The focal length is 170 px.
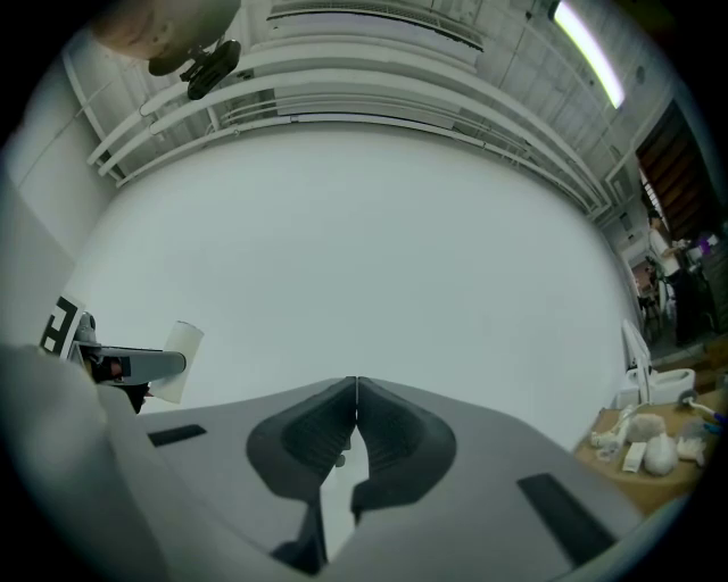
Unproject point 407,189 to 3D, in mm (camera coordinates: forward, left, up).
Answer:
(598, -172, 402)

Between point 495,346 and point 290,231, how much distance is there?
660 mm

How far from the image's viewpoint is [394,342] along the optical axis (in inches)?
14.56

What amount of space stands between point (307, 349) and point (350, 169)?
0.686 meters

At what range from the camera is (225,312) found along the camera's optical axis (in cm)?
35.3

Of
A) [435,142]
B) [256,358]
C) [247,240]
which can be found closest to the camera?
[256,358]

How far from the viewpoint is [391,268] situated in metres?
0.444

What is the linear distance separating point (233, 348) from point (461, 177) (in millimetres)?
1135

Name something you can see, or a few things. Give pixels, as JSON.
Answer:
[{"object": "cardboard box", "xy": [635, 455]}]

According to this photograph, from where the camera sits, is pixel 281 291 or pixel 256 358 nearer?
pixel 256 358

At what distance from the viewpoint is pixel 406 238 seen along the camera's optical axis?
1.616 ft

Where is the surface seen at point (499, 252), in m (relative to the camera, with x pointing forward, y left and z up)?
(0.527, -0.502, 0.145)

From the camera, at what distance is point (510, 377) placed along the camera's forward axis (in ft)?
1.173

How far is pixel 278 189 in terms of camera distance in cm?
53.6

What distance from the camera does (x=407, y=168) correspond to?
671mm

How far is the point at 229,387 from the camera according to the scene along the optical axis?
0.954 ft

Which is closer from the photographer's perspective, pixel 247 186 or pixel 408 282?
pixel 408 282

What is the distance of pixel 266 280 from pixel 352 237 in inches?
10.11
